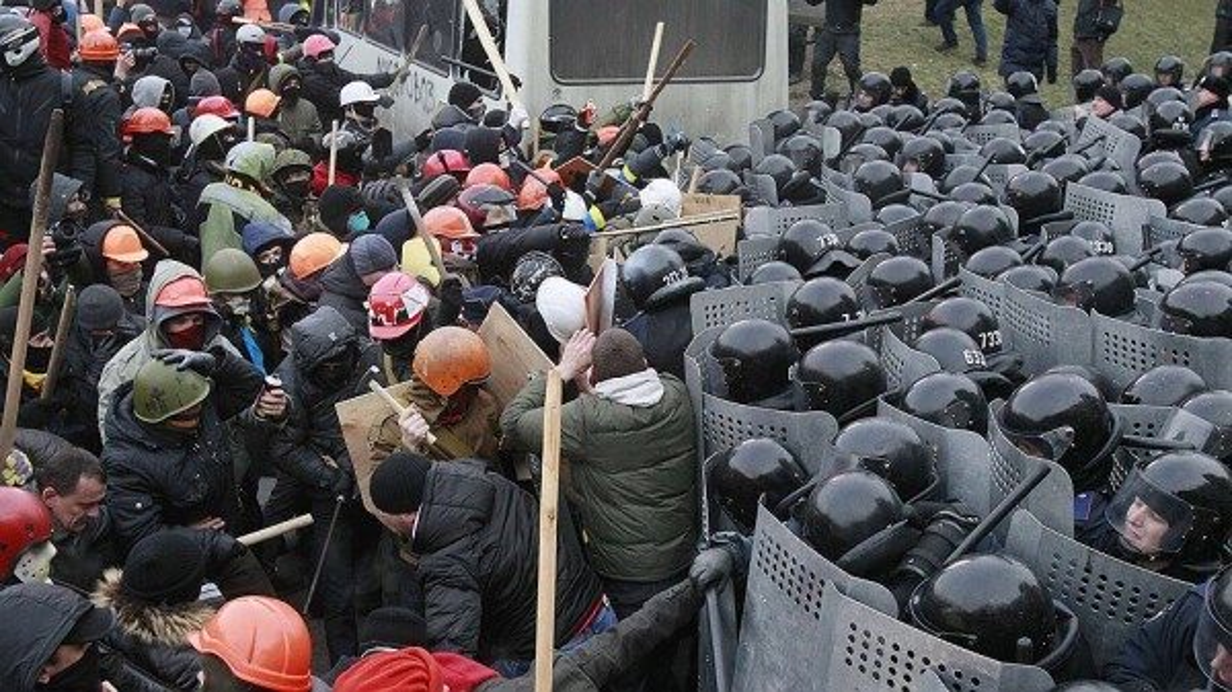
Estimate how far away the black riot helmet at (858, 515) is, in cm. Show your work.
Edges: (803, 536), (889, 483)
Real span ~ 29.5 cm
Span in pixels = sqrt((889 - 803)**2 + (536 - 483)**2) = 101 px
Focal length ~ 1550 px
Distance from the camera = focal length * real span / span in pixels = 1550 * 29.5 / 101 = 452.7 cm
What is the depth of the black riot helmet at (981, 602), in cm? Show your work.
Edges: (908, 607), (1054, 607)
Real span ~ 37.6 cm
Span in pixels = 1054 - 908 = 146 px
Distance from the camera = focal length * real span / span in pixels = 1550 * 37.6 / 146 = 399.2 cm
